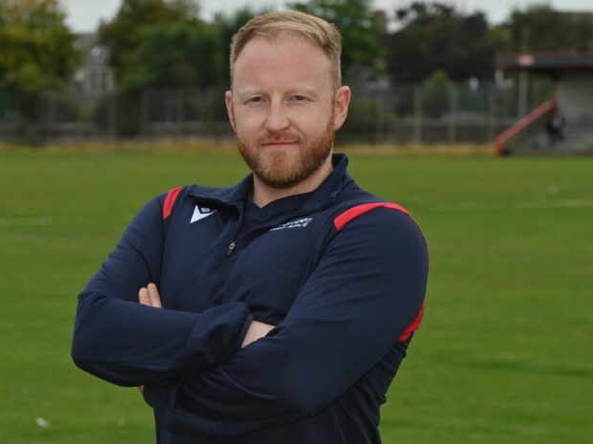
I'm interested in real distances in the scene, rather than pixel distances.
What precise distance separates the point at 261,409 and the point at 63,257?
15053 mm

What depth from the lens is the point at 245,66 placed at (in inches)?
148

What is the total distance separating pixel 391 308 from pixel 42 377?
6.66m

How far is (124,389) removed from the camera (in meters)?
9.72

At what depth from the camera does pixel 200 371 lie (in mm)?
3676

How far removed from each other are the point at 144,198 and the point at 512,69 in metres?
45.4

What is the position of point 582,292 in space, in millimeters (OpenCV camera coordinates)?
(2864, 704, 14800)

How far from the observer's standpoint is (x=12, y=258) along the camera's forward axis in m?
18.3

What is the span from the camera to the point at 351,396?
367 cm

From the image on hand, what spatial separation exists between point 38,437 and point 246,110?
4.80 metres

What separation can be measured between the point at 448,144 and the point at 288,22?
64454 mm

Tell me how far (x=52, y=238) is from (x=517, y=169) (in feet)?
86.8

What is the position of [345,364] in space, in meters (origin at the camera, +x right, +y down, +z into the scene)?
(0.12, 0.35, 3.59)

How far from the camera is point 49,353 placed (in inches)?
427

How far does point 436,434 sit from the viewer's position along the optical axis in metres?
8.21

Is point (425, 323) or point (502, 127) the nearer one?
point (425, 323)

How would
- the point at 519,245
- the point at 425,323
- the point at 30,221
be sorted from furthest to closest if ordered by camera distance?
the point at 30,221 > the point at 519,245 > the point at 425,323

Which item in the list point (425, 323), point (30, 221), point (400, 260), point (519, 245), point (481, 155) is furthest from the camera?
point (481, 155)

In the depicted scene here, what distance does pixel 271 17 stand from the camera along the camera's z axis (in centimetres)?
375

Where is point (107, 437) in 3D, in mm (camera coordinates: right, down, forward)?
(-1052, 1202, 8184)

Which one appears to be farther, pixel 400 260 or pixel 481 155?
pixel 481 155

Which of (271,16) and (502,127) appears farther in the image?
(502,127)

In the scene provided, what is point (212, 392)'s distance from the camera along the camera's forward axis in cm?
361
